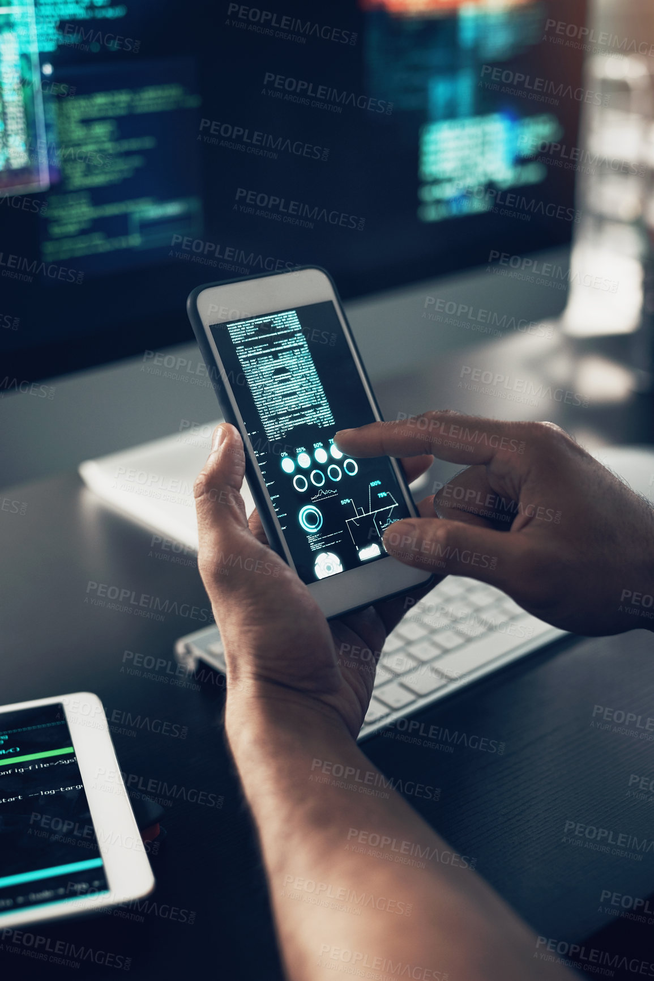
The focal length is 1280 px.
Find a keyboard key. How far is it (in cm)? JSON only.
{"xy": [486, 649], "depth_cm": 56.4}
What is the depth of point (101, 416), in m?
0.657
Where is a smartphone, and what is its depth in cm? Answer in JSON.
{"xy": [296, 432], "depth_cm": 56.1}
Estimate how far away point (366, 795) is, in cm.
47.5
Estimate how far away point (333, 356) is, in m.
0.580
